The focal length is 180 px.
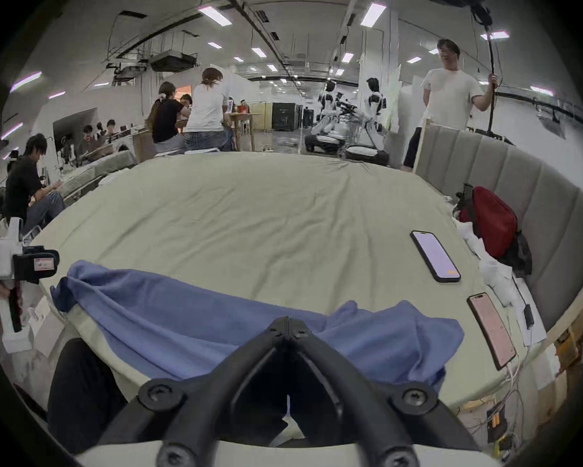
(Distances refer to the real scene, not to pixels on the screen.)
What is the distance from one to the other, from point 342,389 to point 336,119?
13.218ft

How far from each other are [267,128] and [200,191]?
299.08 inches

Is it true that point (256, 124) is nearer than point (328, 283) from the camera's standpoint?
No

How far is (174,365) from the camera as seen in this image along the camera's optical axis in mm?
115

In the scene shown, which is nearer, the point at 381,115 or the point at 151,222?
the point at 151,222

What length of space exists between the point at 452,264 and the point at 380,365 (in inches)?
12.62

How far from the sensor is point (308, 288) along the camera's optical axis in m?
0.260

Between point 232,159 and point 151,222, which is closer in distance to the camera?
point 151,222

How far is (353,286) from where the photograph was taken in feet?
0.867

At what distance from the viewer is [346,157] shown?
278.1 centimetres

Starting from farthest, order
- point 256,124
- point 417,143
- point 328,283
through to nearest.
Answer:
point 256,124 → point 417,143 → point 328,283

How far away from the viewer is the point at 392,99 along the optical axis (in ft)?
8.018

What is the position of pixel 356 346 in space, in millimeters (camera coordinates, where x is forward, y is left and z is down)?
(149, -63, 109)

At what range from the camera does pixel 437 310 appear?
221 millimetres

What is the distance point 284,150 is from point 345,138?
139.0 centimetres

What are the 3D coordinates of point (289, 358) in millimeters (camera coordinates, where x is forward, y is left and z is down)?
(76, 1, 61)

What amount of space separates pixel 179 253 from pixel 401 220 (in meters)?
0.540

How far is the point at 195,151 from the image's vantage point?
4.341ft

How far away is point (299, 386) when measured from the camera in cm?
6.6

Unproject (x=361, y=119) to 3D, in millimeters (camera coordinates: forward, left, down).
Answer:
(2493, -1136, -1865)

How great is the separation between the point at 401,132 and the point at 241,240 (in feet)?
11.283

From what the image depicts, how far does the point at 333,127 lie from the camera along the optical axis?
11.314 ft

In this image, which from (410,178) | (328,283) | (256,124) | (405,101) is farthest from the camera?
(256,124)
